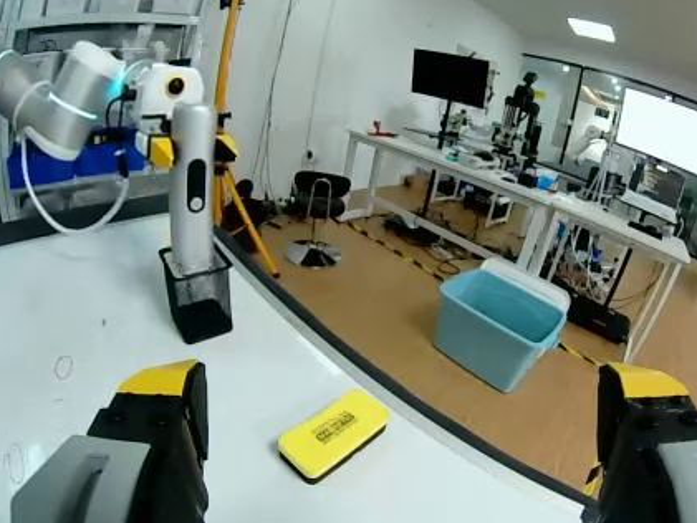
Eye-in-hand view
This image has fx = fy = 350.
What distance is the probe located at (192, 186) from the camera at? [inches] 13 in or so.
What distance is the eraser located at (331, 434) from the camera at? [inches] 12 in or so.
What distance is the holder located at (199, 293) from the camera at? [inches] 15 in or so.
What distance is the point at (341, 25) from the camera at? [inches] 100 in or so.
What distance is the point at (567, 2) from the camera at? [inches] 97 in or so.
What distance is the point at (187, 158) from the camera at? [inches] 12 in or so.
